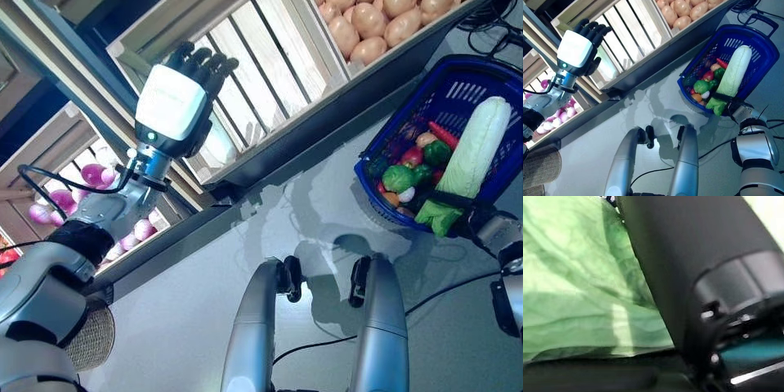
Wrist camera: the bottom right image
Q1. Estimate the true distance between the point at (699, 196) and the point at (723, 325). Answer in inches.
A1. 1.3 in

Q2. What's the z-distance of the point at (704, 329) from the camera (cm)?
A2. 5.2 cm

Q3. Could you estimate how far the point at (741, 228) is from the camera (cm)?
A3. 5.6 cm

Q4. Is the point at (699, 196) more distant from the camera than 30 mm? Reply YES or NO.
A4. YES

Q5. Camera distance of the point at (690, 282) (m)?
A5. 0.052 m

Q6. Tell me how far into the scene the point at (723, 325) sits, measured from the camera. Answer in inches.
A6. 2.0 in

